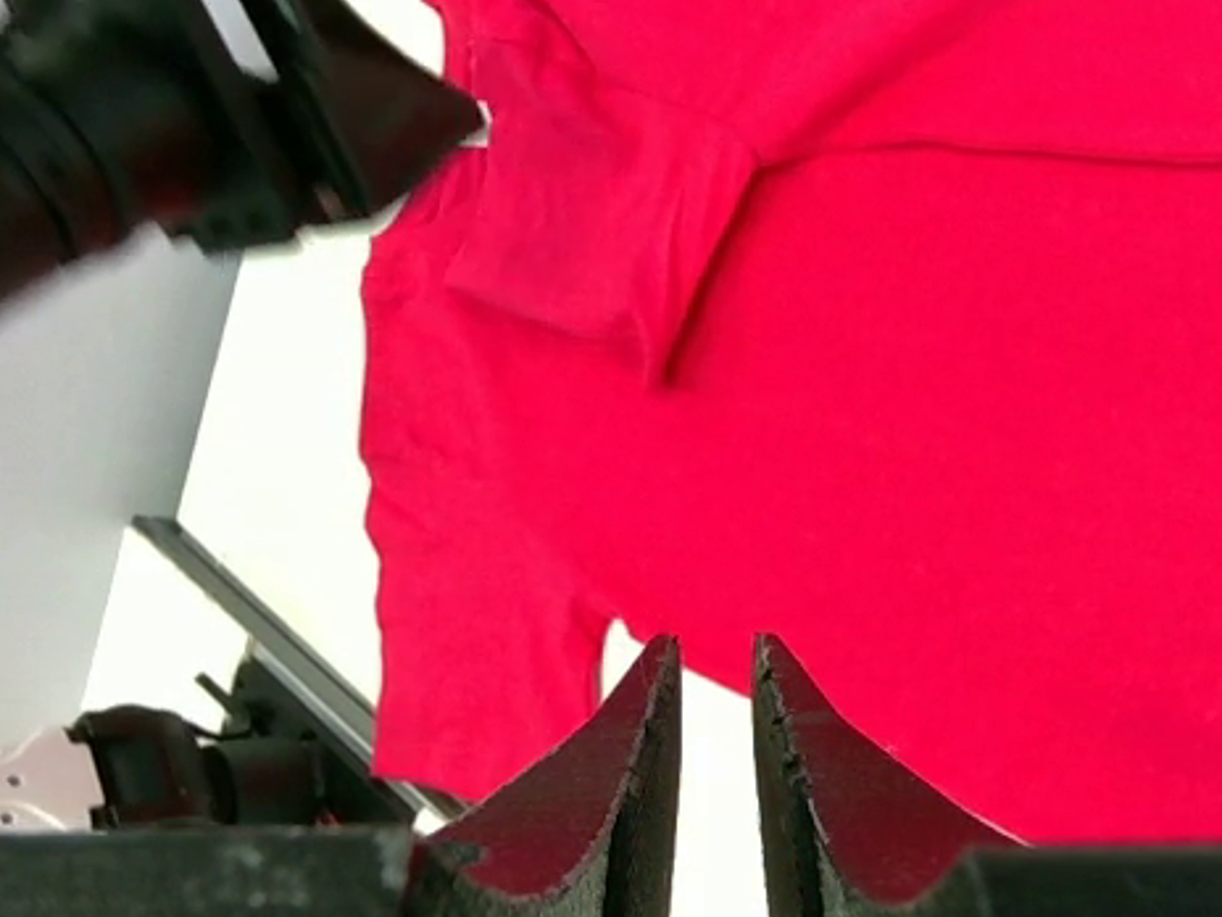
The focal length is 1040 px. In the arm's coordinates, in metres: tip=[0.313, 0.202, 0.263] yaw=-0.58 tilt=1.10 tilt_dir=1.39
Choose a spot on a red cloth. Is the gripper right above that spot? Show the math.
Red cloth: pixel (1004, 291)
Where the gripper would land: (1176, 608)
Error right in the picture ≈ -0.056 m
Error up in the picture ≈ 0.119 m
Picture right, in the arm's axes = (cos(yaw), sin(yaw)) = (cos(-0.58), sin(-0.58)) = (0.836, -0.548)
Picture up, in the arm's axes = (-sin(yaw), cos(yaw)) = (0.548, 0.836)
Move = error right * picture right + error up * picture up = -0.056 * (0.836, -0.548) + 0.119 * (0.548, 0.836) = (0.018, 0.130) m
Target = tip + move = (0.313, 0.202) + (0.018, 0.130) = (0.331, 0.332) m
Length of the move = sqrt(0.018^2 + 0.130^2) = 0.131 m
Lined up (within 0.02 m)? 0.131 >= 0.02, so no
